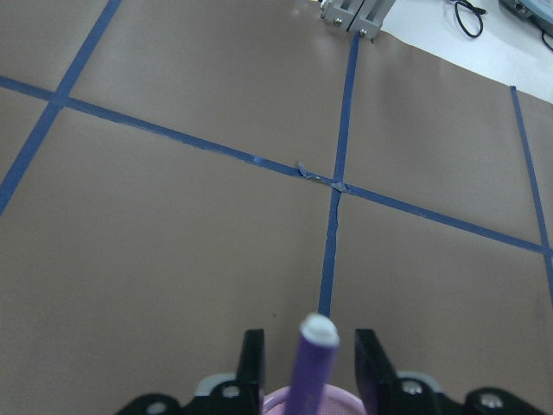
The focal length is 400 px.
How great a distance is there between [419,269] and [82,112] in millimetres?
316

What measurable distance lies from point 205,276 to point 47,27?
0.849 ft

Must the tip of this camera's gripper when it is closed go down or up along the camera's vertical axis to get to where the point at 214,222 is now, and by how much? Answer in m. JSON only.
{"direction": "up", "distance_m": 0.047}

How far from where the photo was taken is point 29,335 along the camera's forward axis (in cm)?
24.7

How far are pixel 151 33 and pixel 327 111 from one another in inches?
7.29

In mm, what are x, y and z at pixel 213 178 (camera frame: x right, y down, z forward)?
(-54, -26, 335)

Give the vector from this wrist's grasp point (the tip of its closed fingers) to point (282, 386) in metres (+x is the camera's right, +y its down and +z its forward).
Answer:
(-0.010, 0.067, 0.121)

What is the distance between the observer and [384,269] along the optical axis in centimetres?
34.9

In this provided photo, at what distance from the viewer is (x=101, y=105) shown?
33.1 centimetres

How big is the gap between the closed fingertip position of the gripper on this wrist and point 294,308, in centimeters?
15.0

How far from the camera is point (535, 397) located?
34.2 cm

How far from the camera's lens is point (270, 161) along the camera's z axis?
36.0cm

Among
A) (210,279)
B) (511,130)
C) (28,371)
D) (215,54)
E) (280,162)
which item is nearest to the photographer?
(28,371)

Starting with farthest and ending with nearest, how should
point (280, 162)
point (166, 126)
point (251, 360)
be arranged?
1. point (280, 162)
2. point (166, 126)
3. point (251, 360)

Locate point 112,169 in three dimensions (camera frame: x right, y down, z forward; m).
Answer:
(-0.129, -0.031, 0.311)

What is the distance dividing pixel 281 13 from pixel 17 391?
42.2cm

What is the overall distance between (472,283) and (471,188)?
0.109 meters

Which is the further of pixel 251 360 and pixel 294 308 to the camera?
pixel 294 308

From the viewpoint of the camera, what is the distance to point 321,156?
38.2 centimetres

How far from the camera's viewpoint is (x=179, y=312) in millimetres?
281

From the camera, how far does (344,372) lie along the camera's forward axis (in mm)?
300

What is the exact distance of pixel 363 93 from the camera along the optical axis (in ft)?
1.433

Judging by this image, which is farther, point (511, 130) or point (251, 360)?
point (511, 130)

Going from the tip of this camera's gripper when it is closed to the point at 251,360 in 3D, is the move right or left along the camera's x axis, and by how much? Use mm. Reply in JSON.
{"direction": "left", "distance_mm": 22}

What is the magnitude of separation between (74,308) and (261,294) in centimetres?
12.8

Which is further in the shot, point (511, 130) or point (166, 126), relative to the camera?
point (511, 130)

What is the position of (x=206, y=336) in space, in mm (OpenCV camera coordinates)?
(-50, 89, 280)
